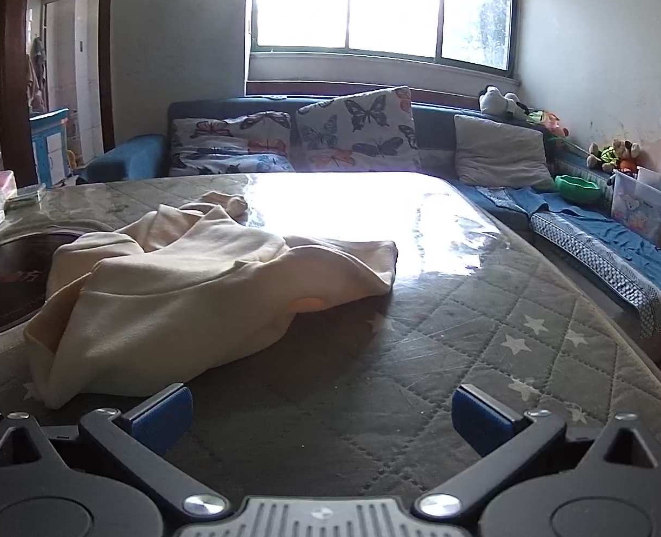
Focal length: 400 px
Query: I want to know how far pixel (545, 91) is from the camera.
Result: Estimated at 2469 millimetres.
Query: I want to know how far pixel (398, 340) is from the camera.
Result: Estimated at 297 millimetres.
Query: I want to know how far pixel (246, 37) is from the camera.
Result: Estimated at 2066 millimetres.
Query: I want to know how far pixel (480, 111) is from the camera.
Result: Estimated at 2146 millimetres.
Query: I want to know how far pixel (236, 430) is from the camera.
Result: Estimated at 214 millimetres.
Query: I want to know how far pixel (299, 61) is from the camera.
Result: Estimated at 2678 millimetres.
